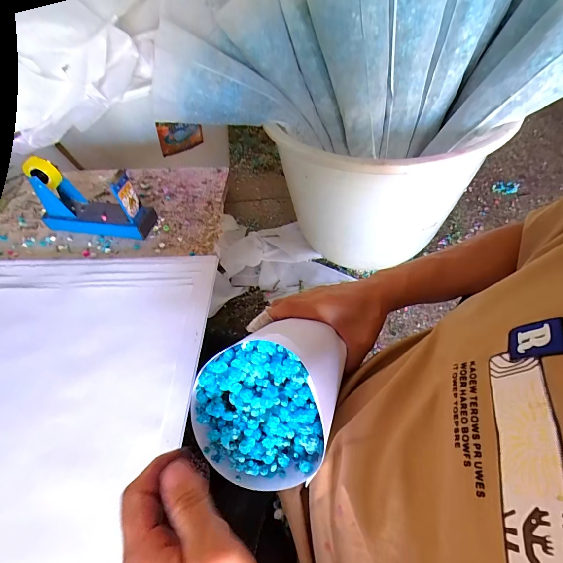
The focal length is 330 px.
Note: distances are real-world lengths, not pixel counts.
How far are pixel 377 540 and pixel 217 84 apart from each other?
96.5 cm

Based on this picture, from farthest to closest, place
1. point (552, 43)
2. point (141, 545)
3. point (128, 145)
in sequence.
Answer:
point (128, 145), point (552, 43), point (141, 545)

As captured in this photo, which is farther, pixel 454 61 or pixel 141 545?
pixel 454 61

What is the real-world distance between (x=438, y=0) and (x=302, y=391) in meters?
1.063

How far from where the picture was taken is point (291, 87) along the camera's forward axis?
0.986 m

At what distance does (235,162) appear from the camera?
188.5cm

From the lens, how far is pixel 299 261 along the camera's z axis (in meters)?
1.343

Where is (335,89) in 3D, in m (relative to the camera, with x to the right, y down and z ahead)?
(0.153, -0.543, 0.944)

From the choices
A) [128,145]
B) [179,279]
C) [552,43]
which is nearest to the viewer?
[179,279]

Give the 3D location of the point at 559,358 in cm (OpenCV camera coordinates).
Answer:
(14.4, 4.0, 17.3)

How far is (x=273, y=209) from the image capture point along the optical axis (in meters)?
1.619

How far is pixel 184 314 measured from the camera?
494 mm

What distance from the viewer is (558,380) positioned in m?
0.169

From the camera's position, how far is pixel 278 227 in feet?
4.979

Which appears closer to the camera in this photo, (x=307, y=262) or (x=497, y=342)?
(x=497, y=342)

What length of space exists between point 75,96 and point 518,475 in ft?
3.699

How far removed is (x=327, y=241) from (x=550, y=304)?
1023 mm

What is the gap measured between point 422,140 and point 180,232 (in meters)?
0.840

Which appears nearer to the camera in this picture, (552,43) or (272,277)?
(552,43)

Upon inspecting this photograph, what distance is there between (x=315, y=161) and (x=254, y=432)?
2.411 ft

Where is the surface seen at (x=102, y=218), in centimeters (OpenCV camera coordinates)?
(-33.0, -11.6, 61.4)

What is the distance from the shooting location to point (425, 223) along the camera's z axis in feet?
3.407

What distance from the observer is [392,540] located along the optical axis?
0.676 feet
